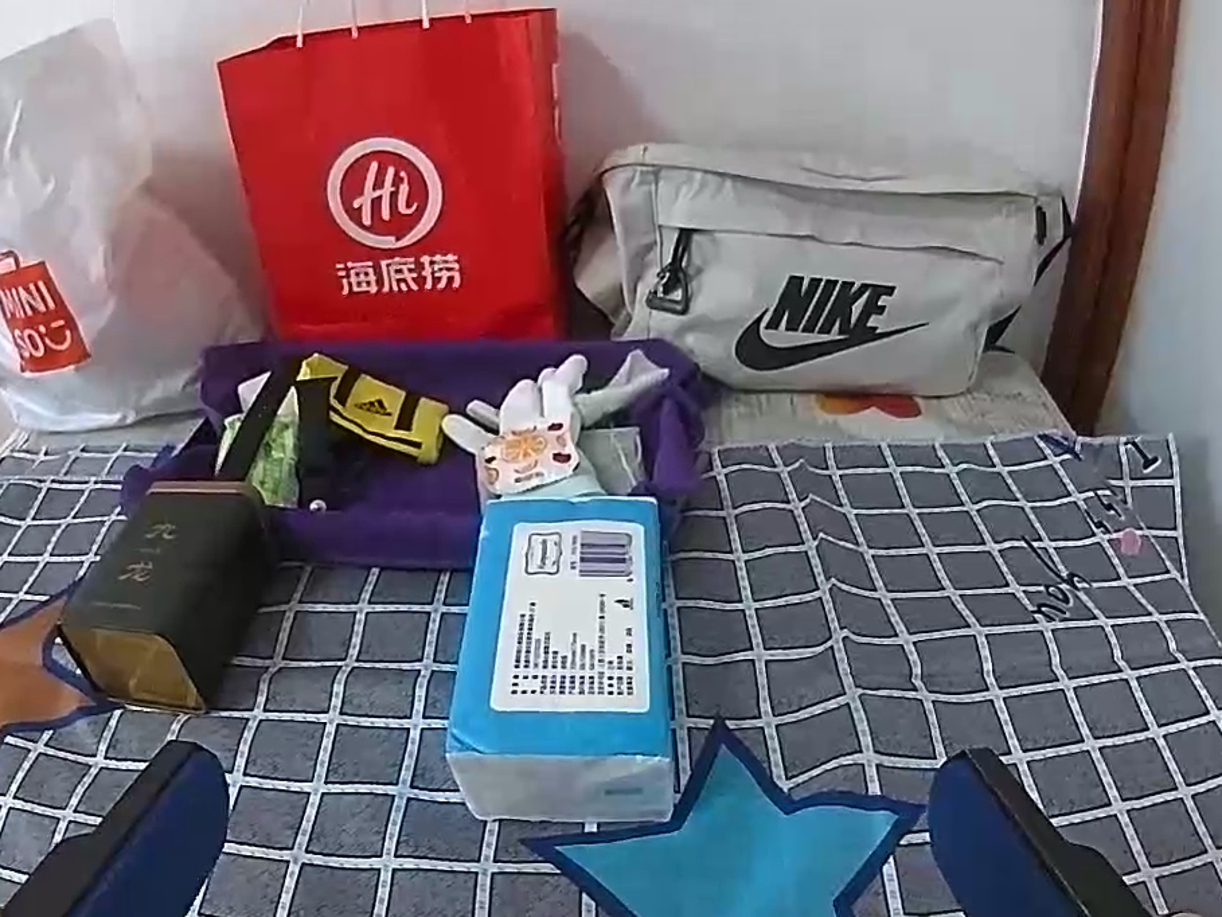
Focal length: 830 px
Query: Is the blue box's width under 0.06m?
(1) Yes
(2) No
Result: (2)
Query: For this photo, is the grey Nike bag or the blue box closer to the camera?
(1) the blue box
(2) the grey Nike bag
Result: (1)
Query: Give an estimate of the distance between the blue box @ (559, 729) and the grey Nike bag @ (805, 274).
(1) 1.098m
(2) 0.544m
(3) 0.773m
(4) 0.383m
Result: (4)
